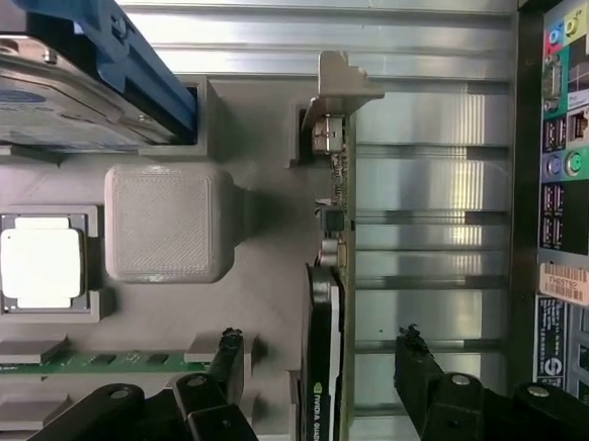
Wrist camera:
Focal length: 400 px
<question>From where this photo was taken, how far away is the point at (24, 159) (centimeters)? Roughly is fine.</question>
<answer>21 cm.</answer>
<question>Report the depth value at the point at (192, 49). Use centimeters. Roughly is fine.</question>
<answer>24 cm.</answer>
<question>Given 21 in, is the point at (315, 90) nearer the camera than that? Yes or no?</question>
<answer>Yes.</answer>
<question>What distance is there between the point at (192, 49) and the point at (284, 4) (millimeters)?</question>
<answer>60 mm.</answer>
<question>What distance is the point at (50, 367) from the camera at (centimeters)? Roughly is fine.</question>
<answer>21 cm.</answer>
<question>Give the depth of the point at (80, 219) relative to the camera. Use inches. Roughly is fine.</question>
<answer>9 in.</answer>
